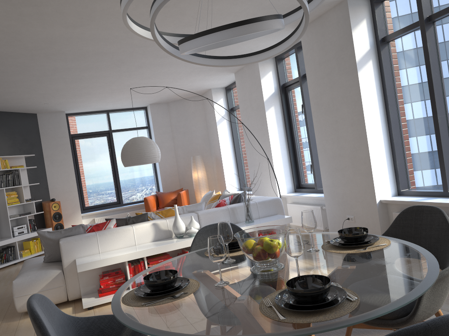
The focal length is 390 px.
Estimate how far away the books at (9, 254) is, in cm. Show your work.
Endpoints: (8, 246), (9, 261)
Actual size ≈ 27.8 cm
Apparent size = √((9 − 8)² + (261 − 246)²) = 15 px
Depth = focal length × actual size / apparent size = 390 × 27.8 / 15 = 722.8 cm
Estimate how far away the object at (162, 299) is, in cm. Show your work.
Endpoints: (135, 292), (185, 293)
Actual size ≈ 23.2 cm
Apparent size = √((185 − 135)² + (293 − 292)²) = 50 px
Depth = focal length × actual size / apparent size = 390 × 23.2 / 50 = 181.0 cm
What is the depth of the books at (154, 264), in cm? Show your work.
Endpoints: (147, 267), (162, 261)
Actual size ≈ 18.7 cm
Apparent size = √((162 − 147)² + (267 − 261)²) = 16 px
Depth = focal length × actual size / apparent size = 390 × 18.7 / 16 = 455.8 cm
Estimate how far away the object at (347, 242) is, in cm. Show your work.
Endpoints: (329, 241), (378, 237)
Actual size ≈ 26.9 cm
Apparent size = √((378 − 329)² + (241 − 237)²) = 49 px
Depth = focal length × actual size / apparent size = 390 × 26.9 / 49 = 214.1 cm
